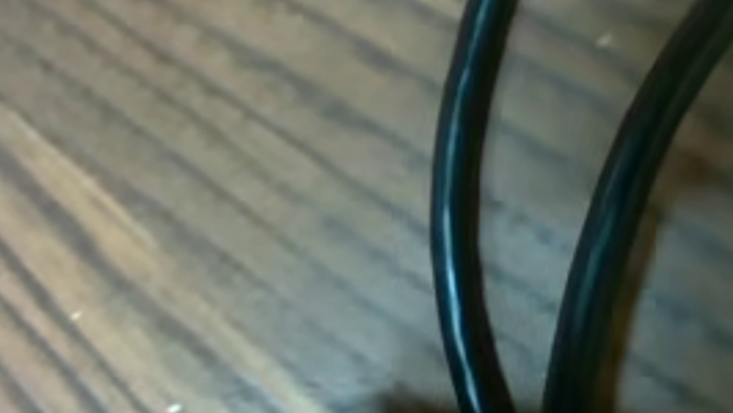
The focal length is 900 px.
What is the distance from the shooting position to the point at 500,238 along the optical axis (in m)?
0.102

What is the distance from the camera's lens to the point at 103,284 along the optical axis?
0.405 feet

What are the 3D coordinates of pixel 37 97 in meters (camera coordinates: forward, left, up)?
(0.128, 0.045, 0.015)

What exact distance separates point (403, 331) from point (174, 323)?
0.031 metres

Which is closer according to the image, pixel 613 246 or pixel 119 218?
pixel 613 246

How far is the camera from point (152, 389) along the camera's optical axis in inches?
4.73

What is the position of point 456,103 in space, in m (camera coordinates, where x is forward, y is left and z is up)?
(0.103, -0.011, 0.012)

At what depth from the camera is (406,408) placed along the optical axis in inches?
4.20

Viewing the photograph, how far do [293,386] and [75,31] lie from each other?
5.6 cm

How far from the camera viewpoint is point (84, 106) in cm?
12.5

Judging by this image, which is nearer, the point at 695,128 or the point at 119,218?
the point at 695,128

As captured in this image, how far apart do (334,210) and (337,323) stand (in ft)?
0.045

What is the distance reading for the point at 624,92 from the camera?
97 mm

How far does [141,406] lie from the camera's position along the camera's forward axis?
0.121 m

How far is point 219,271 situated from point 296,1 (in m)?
0.035

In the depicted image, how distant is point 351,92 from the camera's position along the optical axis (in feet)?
0.359

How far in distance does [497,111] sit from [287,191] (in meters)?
0.028

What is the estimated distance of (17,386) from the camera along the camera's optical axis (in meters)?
0.129

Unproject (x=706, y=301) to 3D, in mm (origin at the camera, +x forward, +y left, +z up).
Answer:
(93, -37, -10)

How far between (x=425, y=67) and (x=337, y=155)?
15 mm

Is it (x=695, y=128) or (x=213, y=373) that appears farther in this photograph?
(x=213, y=373)
